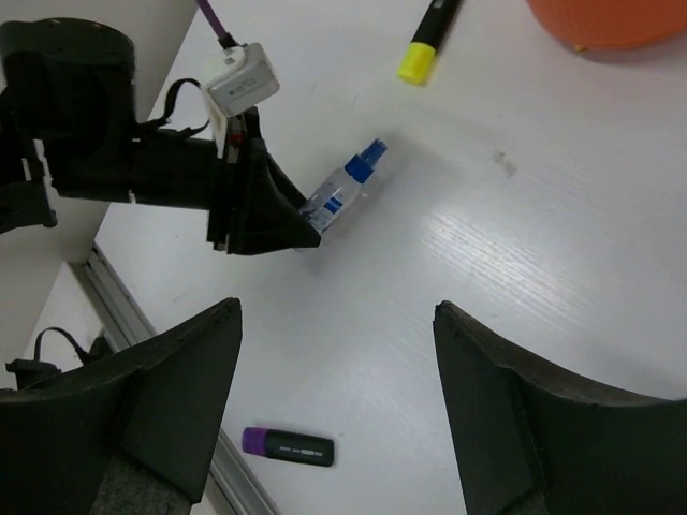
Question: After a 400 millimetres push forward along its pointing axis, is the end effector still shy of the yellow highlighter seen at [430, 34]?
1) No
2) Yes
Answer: 1

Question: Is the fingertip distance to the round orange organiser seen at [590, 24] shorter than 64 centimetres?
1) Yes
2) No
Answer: 1

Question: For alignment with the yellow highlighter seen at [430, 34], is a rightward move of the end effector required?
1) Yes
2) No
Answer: 1

